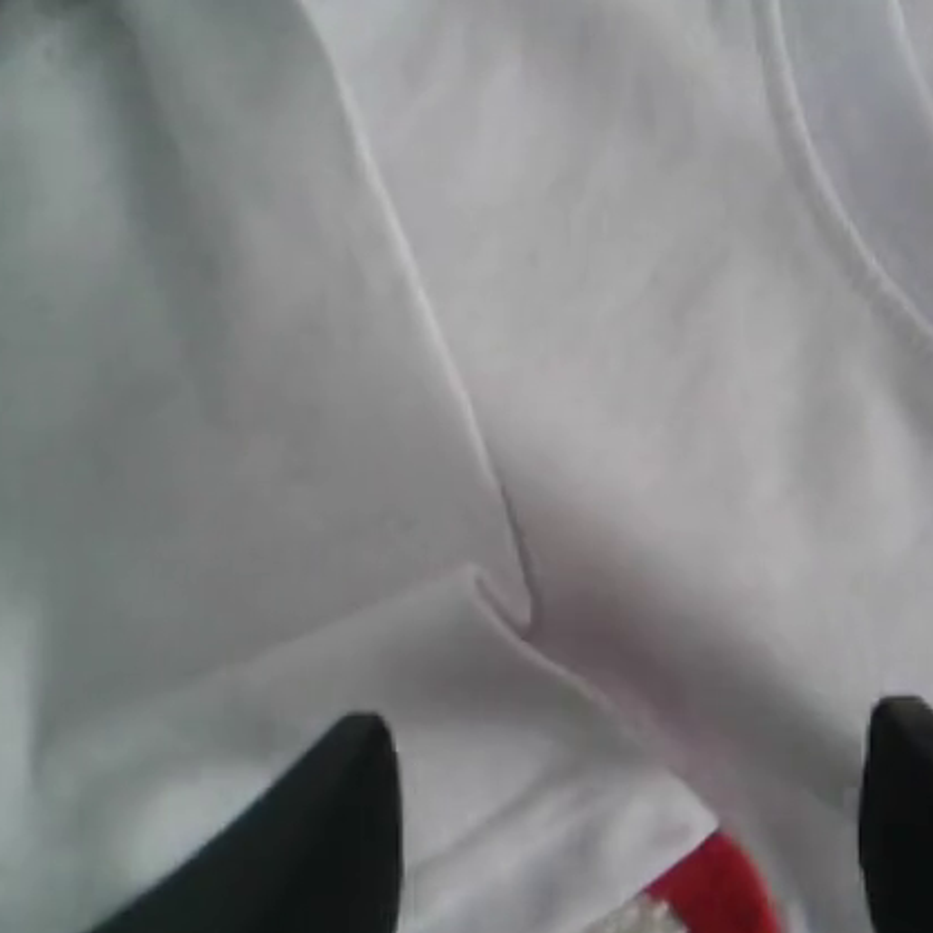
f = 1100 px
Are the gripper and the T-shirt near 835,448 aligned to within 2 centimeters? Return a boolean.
false
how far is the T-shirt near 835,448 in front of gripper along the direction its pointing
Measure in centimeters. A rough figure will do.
4 centimeters forward.
